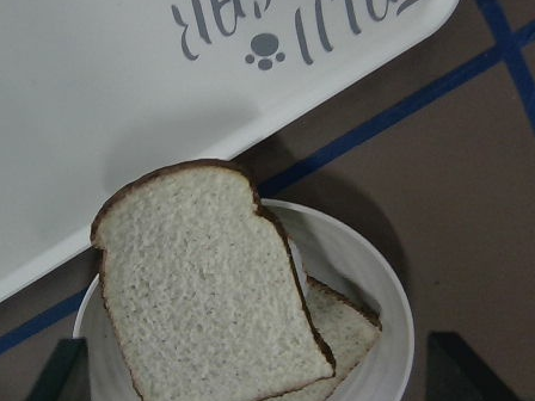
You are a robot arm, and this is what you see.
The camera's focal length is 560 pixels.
Relative to the TCP, is the bread at pixel (205,307) off to the right?
1) Yes
2) No
Answer:
2)
How far is the bread at pixel (205,307) beyond where the jaws currently end, along the gripper axis?
1) 12.7 centimetres
2) 23.8 centimetres
Answer:
1)
